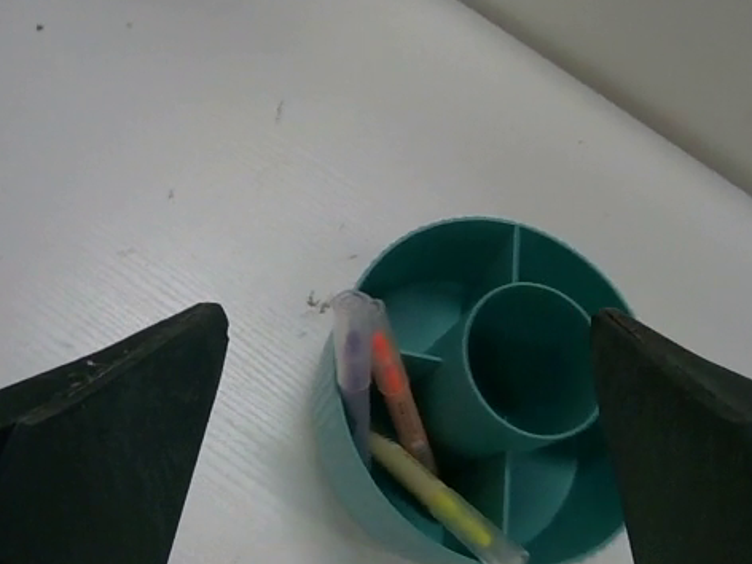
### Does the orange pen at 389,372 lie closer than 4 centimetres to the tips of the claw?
nope

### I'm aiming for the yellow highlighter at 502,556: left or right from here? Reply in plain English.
Relative to the end effector, the yellow highlighter at 502,556 falls on the right.

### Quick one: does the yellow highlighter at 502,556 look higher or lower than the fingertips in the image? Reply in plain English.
In the image, the yellow highlighter at 502,556 appears lower than the fingertips.

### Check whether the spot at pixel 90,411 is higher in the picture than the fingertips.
Nope.

